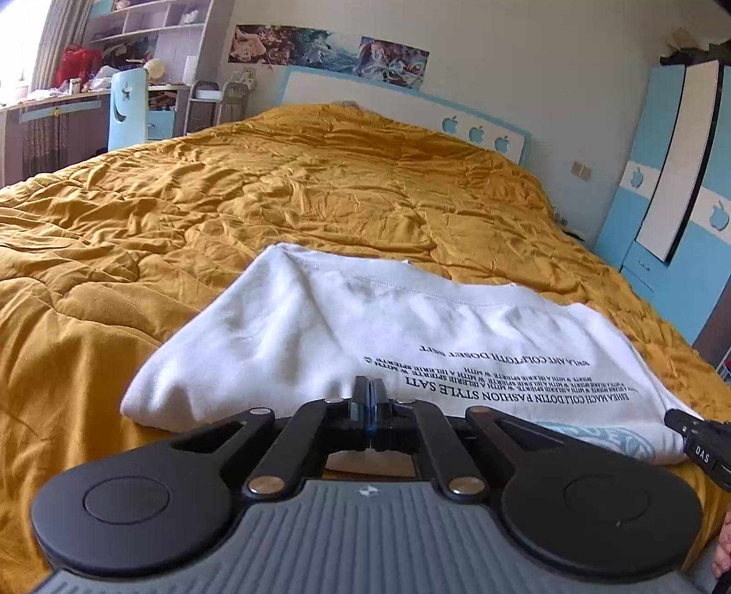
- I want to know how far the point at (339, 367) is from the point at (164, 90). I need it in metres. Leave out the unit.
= 2.062
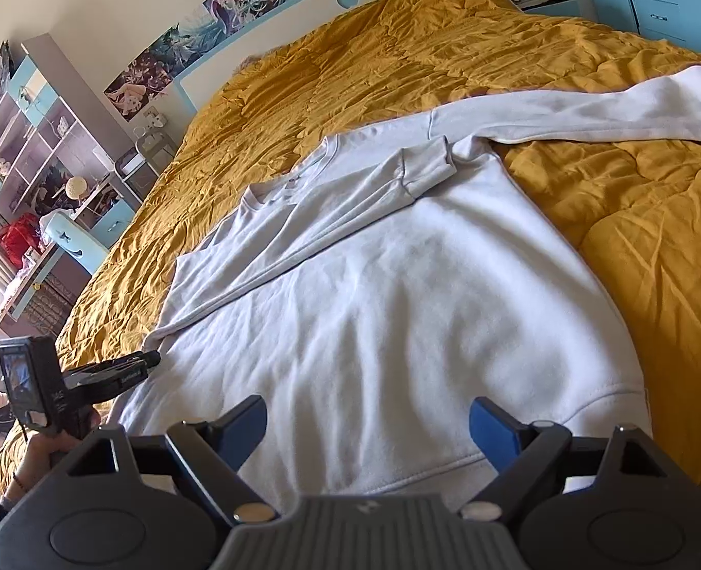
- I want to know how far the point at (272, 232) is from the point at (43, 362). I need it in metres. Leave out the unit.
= 0.313
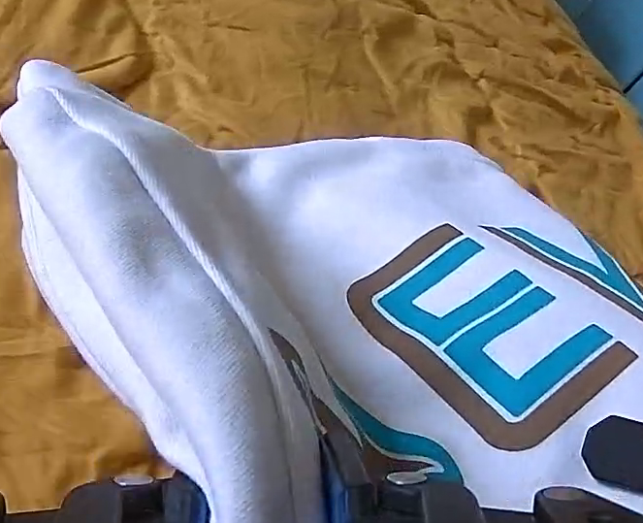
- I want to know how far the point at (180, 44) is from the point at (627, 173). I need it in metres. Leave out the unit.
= 0.574
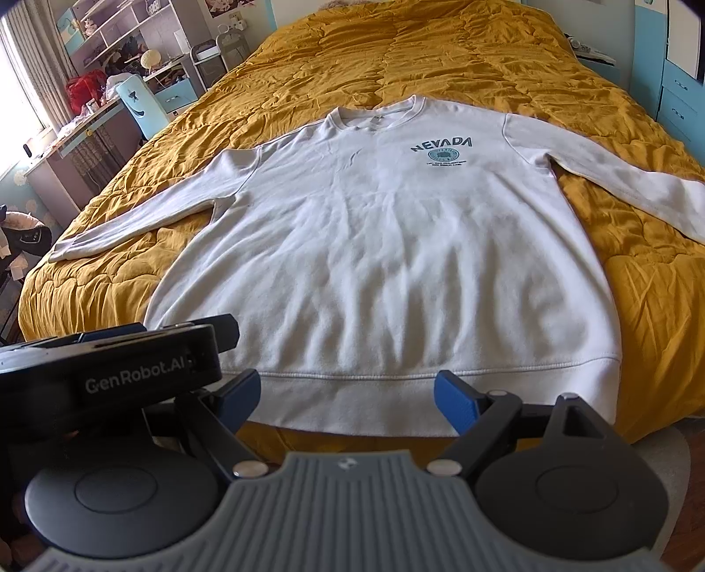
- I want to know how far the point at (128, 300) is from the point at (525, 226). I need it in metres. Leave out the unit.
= 0.463
